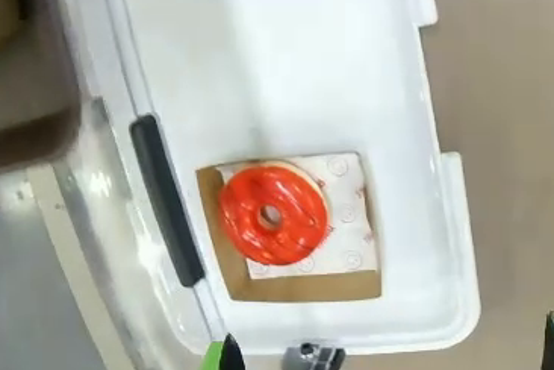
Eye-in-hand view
1. For moving the cardboard box located at 356,285 to the red-glazed donut, state the direction in the image: up or down.
Up.
2. Is the red-glazed donut too wide to go between the gripper's fingers at their full opening of 4.2cm? Answer yes or no.
Yes.
